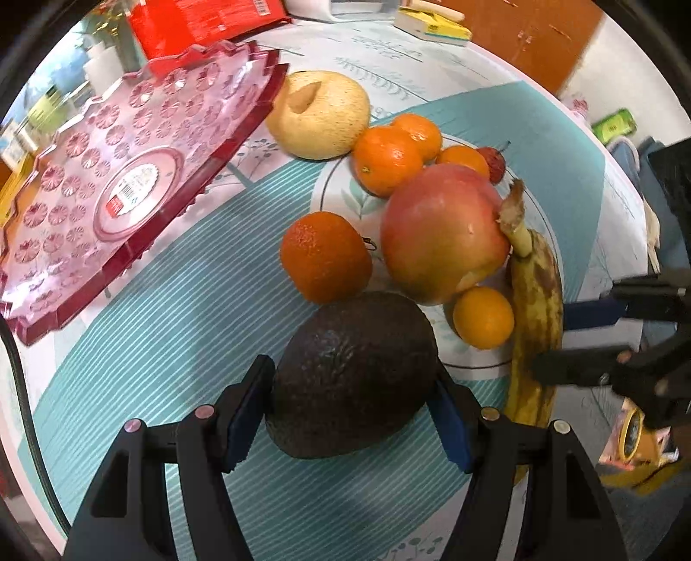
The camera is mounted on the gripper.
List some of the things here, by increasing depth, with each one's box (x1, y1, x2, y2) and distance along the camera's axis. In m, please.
- yellow round fruit: [453, 287, 515, 350]; 0.117 m
- yellow round fruit: [266, 71, 370, 160]; 0.126 m
- small red fruit: [477, 142, 510, 185]; 0.158 m

